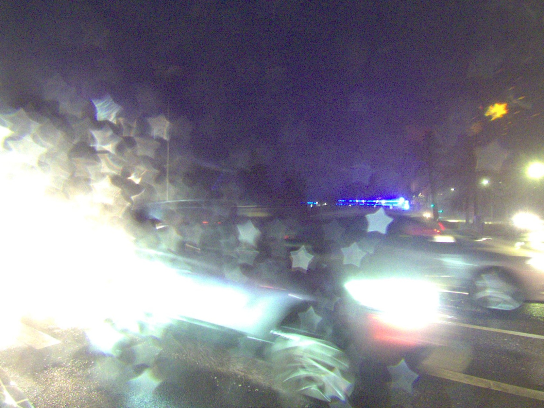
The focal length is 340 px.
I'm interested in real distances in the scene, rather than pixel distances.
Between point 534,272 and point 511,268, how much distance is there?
358 millimetres

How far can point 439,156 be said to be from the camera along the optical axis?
28285 millimetres

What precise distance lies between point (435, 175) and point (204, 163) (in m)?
31.9

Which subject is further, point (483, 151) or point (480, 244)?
point (483, 151)

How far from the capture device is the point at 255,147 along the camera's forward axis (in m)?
44.6

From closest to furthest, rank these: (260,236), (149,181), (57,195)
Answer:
(260,236) → (149,181) → (57,195)

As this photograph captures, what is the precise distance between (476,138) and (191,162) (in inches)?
1481

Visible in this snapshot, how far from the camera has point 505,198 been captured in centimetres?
3303

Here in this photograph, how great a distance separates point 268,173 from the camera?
44.4 meters

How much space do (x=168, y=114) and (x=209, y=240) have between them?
232cm

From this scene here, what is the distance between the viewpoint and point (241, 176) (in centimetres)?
4386

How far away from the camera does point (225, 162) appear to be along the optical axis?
47.2 meters

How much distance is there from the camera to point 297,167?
41.9 meters

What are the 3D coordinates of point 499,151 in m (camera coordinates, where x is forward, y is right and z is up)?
(34.99, 22.96, 5.11)

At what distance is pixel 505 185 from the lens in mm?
34328

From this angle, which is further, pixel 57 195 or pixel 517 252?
pixel 57 195

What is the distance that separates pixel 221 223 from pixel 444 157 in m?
29.2

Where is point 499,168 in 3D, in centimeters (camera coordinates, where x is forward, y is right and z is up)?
(3402, 2233, 335)

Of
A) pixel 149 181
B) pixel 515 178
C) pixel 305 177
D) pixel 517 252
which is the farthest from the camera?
pixel 149 181

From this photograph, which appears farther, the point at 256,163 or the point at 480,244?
the point at 256,163

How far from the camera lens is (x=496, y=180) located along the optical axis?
3404 cm

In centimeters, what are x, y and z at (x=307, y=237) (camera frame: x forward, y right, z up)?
(382, 39, -36)

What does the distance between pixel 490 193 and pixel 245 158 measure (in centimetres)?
2722
